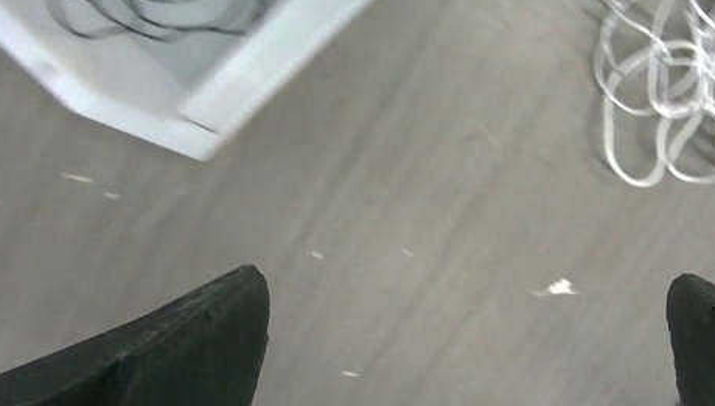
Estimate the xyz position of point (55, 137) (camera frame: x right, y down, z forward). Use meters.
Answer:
(-0.140, -0.031, 0.344)

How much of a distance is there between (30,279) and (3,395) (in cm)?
30.5

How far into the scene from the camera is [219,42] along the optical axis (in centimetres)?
31.7

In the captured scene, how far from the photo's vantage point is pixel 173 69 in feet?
1.040

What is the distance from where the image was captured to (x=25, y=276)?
1.200 feet

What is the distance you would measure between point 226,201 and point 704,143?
241 millimetres

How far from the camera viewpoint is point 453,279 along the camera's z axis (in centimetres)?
34.7

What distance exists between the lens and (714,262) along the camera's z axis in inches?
13.07

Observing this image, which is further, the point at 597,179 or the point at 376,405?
the point at 376,405

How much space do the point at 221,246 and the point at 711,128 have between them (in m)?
0.254

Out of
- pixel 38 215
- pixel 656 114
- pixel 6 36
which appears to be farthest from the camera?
pixel 38 215

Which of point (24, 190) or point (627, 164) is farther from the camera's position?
point (24, 190)

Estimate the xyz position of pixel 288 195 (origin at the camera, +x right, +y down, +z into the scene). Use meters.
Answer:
(-0.032, -0.004, 0.342)

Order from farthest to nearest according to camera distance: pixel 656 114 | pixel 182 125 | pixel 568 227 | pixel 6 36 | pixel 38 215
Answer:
pixel 38 215 > pixel 568 227 > pixel 656 114 > pixel 182 125 > pixel 6 36

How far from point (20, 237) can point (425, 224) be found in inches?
7.78

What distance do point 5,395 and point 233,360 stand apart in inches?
2.03

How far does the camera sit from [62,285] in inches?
14.39

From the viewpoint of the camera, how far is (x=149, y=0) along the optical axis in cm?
31.0

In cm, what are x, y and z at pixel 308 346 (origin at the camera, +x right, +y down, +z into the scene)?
(-2.4, 7.5, 36.5)

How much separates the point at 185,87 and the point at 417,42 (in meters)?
0.106

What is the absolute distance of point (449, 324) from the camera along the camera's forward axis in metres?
0.355

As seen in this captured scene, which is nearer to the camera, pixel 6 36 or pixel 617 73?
pixel 6 36

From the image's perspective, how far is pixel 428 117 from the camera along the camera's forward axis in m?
0.325
